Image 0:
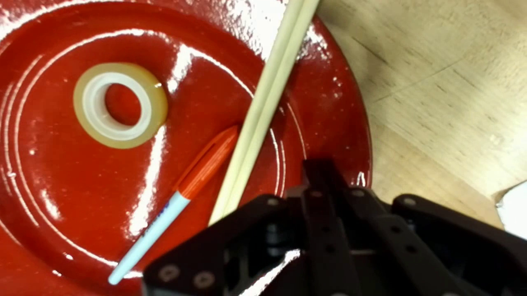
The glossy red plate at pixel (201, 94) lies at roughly 17.2 cm from the camera.
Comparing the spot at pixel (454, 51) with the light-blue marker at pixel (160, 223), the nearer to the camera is the spot at pixel (454, 51).
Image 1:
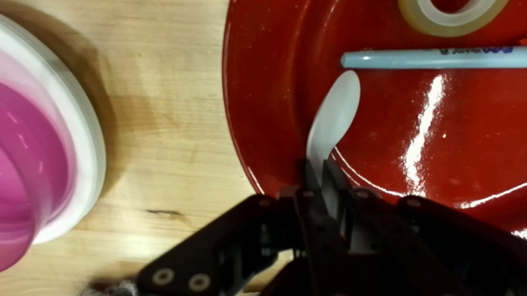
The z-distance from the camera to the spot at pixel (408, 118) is 17.0 cm.
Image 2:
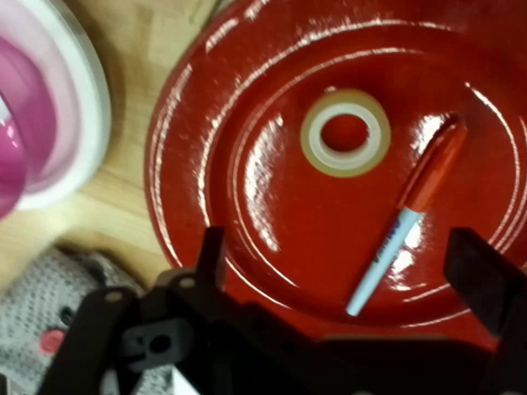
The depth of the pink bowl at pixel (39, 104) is 21.4 cm.
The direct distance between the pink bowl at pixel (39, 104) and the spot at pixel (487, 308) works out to 22.6 cm.
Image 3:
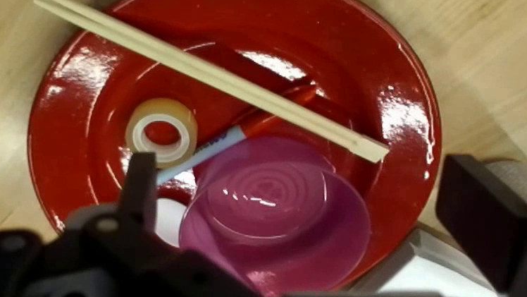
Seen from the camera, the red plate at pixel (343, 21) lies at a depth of 28.5 cm.
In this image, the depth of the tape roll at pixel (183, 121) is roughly 32.0 cm.
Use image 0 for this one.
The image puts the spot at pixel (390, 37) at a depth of 16.1 cm.
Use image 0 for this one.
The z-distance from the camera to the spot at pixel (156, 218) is 19.3 cm.
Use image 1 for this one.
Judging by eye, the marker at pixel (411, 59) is 15.2 cm from the camera.
